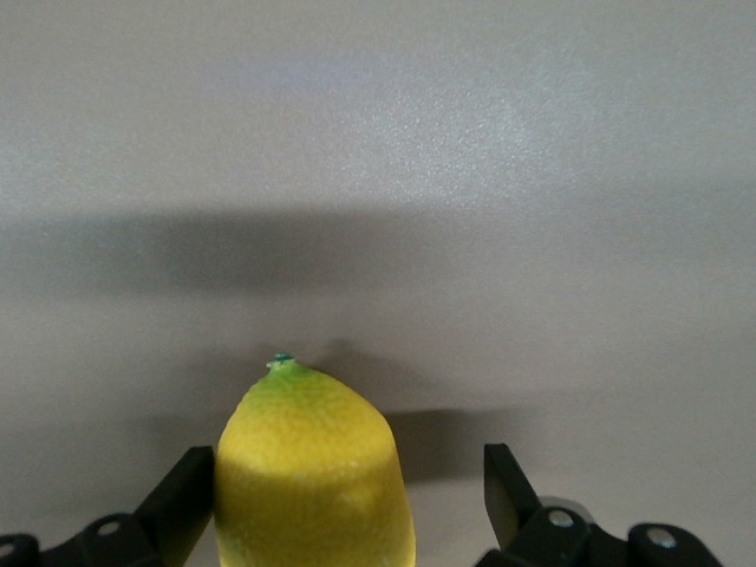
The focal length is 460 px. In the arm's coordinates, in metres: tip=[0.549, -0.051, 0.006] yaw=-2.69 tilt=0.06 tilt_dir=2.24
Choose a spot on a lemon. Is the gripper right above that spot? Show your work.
Lemon: pixel (313, 474)
Going straight down, the gripper lands at: (350, 451)
Offset right in the picture ≈ -0.008 m
Offset up in the picture ≈ 0.017 m (as if seen from straight overhead; perspective puts the point's pixel below the landing spot)
Picture right, in the arm's axes = (cos(yaw), sin(yaw)) = (cos(-2.69), sin(-2.69)) = (-0.900, -0.436)
Picture up, in the arm's axes = (-sin(yaw), cos(yaw)) = (0.436, -0.900)
Move = offset right × picture right + offset up × picture up = -0.008 × (-0.900, -0.436) + 0.017 × (0.436, -0.900) = (0.015, -0.012) m
Target = tip + move = (0.549, -0.051) + (0.015, -0.012) = (0.564, -0.063) m
Length of the move = √(0.015² + (-0.012)²) = 0.019 m
Lined up (within 0.02 m)? 0.019 < 0.02, so yes
